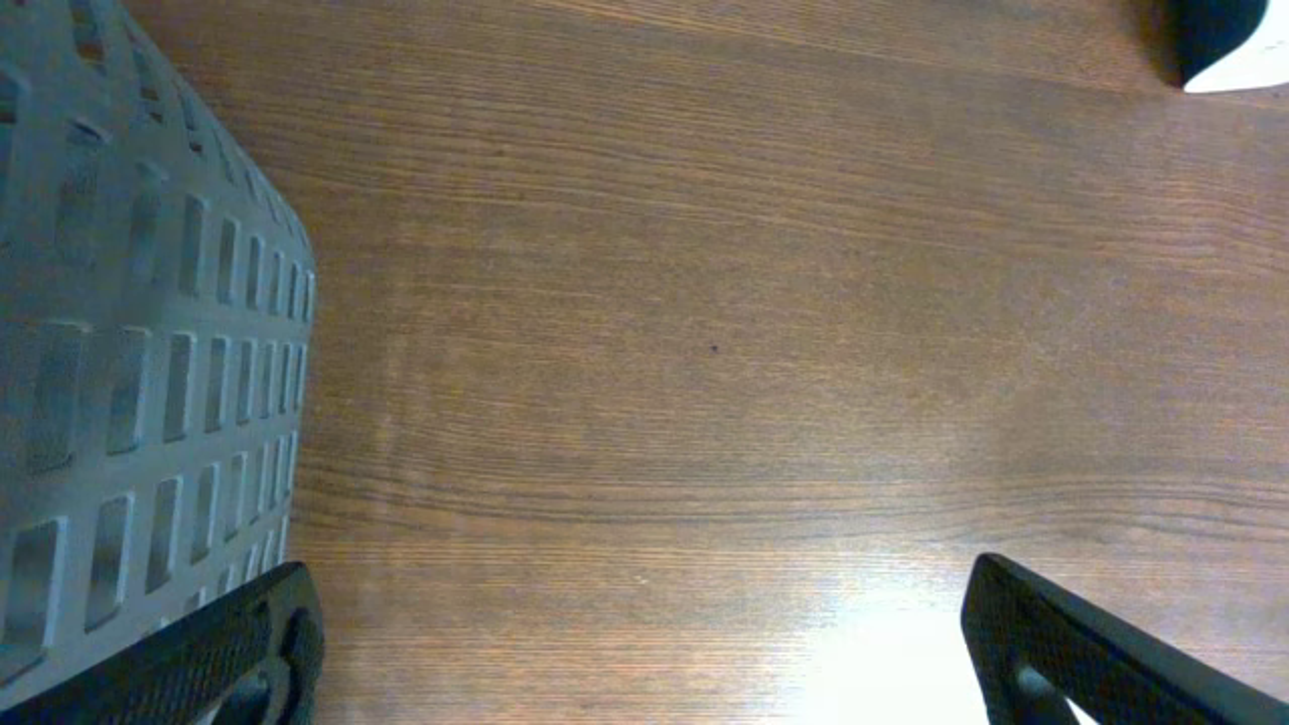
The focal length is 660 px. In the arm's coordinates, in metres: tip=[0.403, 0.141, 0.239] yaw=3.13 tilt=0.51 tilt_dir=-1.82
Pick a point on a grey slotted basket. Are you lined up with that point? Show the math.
Grey slotted basket: at (158, 258)
Where the gripper would land: (579, 447)
Gap right in the picture: about -0.104 m
Gap up in the picture: about 0.059 m
Picture right, in the arm's axes = (cos(yaw), sin(yaw)) = (cos(3.13), sin(3.13)) = (-1.000, 0.012)
Picture up, in the arm's axes = (-sin(yaw), cos(yaw)) = (-0.012, -1.000)
Move = gap right * picture right + gap up * picture up = -0.104 * (-1.000, 0.012) + 0.059 * (-0.012, -1.000) = (0.103, -0.060) m
Target = tip + move = (0.403, 0.141) + (0.103, -0.060) = (0.506, 0.081) m
Length of the move = sqrt(0.103^2 + (-0.060)^2) = 0.119 m
Lined up (within 0.02 m)? 0.119 >= 0.02, so no
